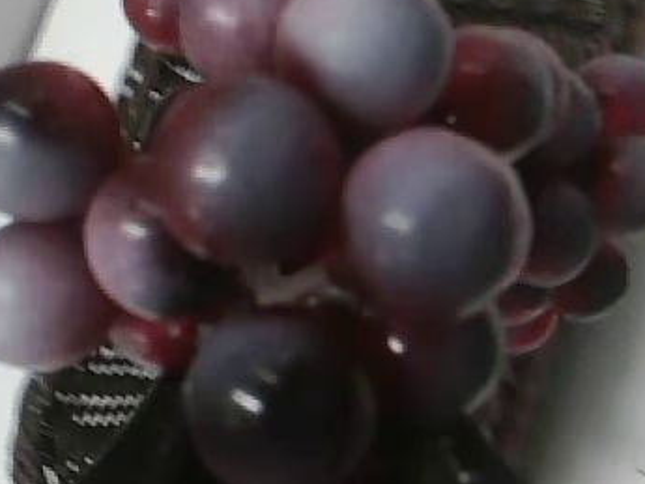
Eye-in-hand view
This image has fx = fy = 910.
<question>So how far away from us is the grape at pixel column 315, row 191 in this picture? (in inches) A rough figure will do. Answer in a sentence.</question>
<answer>Measured from the camera, the grape at pixel column 315, row 191 is 4 in away.</answer>
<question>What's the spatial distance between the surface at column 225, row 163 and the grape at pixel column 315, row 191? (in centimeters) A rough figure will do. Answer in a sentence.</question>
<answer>The straight-line distance between the surface at column 225, row 163 and the grape at pixel column 315, row 191 is 1 cm.</answer>
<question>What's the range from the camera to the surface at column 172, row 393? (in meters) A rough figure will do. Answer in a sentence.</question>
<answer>The camera is separated from the surface at column 172, row 393 by 0.11 m.</answer>
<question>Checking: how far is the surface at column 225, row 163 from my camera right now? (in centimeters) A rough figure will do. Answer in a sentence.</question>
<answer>In this image, the depth of the surface at column 225, row 163 is roughly 9 cm.</answer>
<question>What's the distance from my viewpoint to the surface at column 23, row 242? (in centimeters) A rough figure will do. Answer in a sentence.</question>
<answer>The surface at column 23, row 242 appears at a camera distance of 11 cm.</answer>
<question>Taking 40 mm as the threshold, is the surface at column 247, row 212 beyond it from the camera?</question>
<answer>Yes.</answer>
